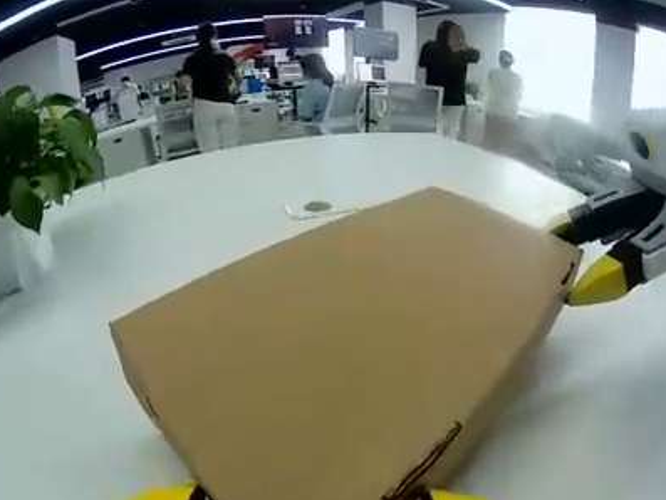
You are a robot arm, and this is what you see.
- What is the depth value of pixel (596,418), in inches? Round it.
- about 8 inches
- i need the depth for pixel (324,468)
Give it in inches. Round it.
- about 4 inches
- How far is pixel (530,175) to pixel (504,161), in inches? Round it.
- about 4 inches
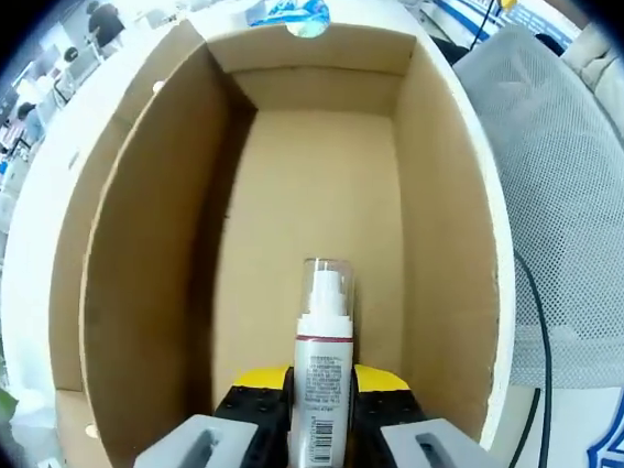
- What is the depth value of the spray bottle at (323,380), in inches? Round it.
- about 3 inches
- i need the depth for pixel (152,139)
Give it in inches. Round it.
- about 4 inches
- How far is the spray bottle at (323,380) to pixel (126,305), in inches? Round it.
- about 4 inches
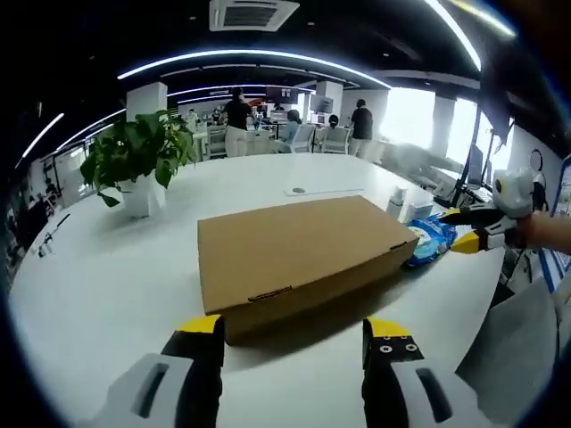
- What is the depth value of the brown cardboard shoe box at (299,254), in inches? Round it.
- about 8 inches
- i need the depth for the potted plant at (139,160)
Give it in inches. Round it.
- about 12 inches
- How far is the brown cardboard shoe box at (299,254) to pixel (364,125), in inches? Round it.
- about 129 inches
